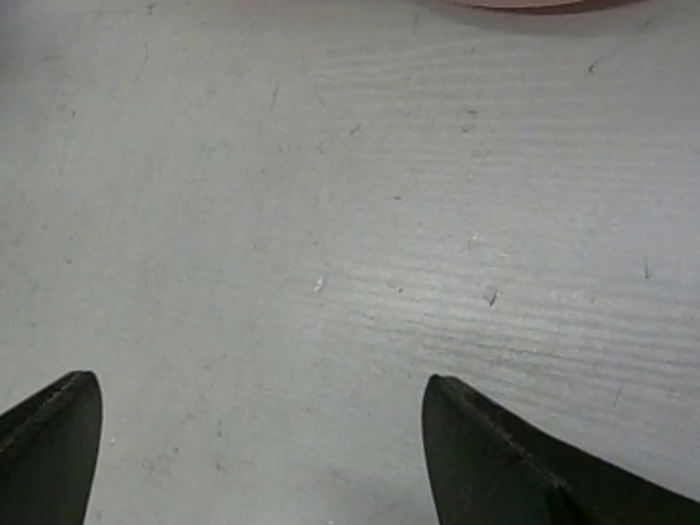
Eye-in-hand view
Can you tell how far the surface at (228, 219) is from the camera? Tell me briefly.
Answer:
It's roughly 10.0 in from the lens.
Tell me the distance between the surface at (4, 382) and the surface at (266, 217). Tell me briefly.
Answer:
Somewhere around 5.2 in.
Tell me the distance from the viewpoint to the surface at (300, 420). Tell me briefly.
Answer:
It's roughly 8.8 in from the lens.
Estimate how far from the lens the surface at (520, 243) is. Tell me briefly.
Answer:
Its depth is about 8.2 in.
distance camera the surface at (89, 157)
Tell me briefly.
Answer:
11.4 in.
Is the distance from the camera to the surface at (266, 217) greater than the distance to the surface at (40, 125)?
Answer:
No.
